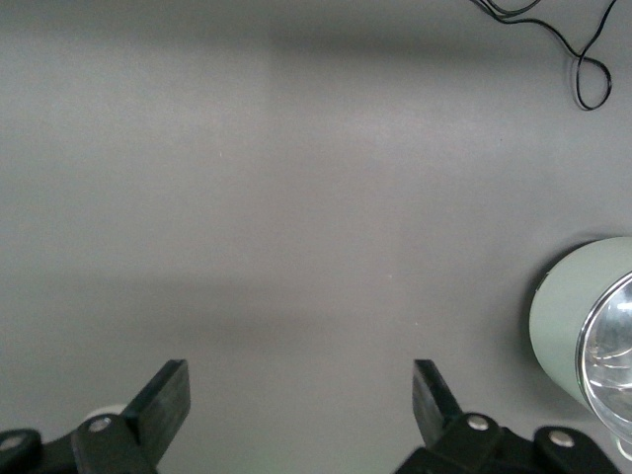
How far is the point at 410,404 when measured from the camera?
1.978ft

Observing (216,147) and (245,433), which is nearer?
(216,147)

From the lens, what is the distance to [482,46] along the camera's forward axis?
1.709 feet

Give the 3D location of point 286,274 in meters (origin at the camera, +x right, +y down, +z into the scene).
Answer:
(-0.048, 0.053, 0.574)

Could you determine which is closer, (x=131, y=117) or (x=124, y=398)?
(x=131, y=117)

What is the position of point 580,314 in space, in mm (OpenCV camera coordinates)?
(325, 94, 470)

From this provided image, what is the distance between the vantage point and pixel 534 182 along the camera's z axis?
54.7 cm

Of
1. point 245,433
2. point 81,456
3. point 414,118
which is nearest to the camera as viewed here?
point 81,456

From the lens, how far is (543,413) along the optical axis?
600 millimetres

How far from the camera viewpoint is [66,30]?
528 mm

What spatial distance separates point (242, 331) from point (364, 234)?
0.239 meters

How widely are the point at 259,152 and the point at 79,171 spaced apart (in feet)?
0.879

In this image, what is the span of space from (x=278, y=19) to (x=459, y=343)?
21.26 inches

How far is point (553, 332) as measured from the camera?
0.512 meters

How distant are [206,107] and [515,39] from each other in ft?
1.437

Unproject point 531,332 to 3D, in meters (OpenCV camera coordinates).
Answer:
(0.317, 0.140, 0.565)

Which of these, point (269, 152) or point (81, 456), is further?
point (269, 152)

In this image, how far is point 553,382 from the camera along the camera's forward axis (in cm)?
59.2

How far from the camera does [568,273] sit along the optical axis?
0.529m

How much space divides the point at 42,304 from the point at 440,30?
0.716 m

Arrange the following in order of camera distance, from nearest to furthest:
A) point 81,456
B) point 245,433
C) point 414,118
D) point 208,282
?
point 81,456 → point 414,118 → point 208,282 → point 245,433

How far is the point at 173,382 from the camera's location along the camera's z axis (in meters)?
0.136

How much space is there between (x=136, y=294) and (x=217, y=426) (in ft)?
0.815
